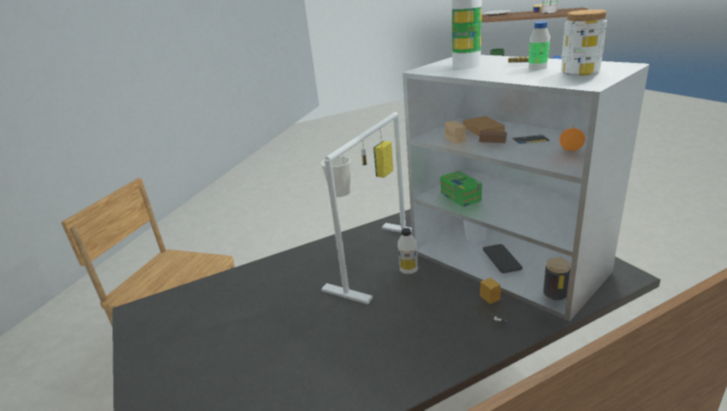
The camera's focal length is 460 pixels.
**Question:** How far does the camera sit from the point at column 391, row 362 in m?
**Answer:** 1.12

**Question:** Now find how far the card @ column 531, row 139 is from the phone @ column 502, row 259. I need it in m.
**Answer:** 0.38

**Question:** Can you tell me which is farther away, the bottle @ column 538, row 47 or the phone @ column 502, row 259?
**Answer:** phone

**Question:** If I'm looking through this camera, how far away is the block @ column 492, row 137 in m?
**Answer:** 1.26

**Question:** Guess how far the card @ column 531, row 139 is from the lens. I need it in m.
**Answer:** 1.26

